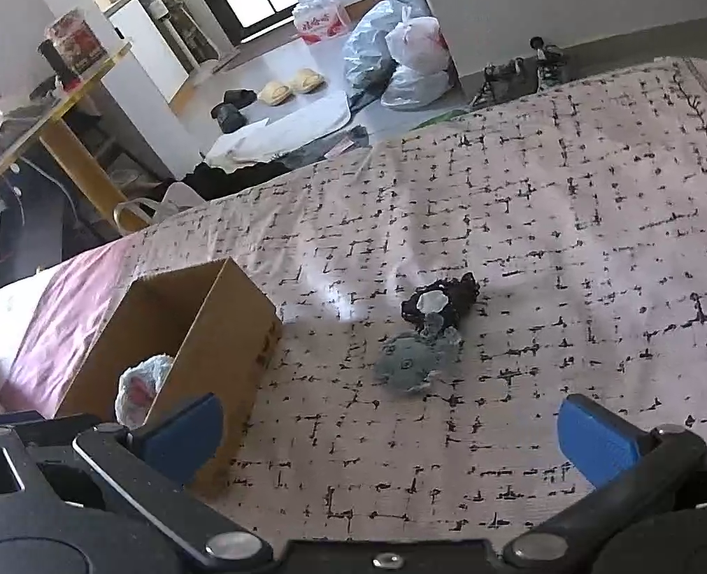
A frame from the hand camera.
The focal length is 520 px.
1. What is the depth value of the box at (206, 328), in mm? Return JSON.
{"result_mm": 416}
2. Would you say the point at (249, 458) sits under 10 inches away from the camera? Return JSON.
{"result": false}
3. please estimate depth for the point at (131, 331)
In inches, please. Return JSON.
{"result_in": 20.3}
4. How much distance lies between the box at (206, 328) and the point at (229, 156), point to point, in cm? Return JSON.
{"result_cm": 162.9}
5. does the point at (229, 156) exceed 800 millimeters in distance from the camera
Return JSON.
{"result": true}
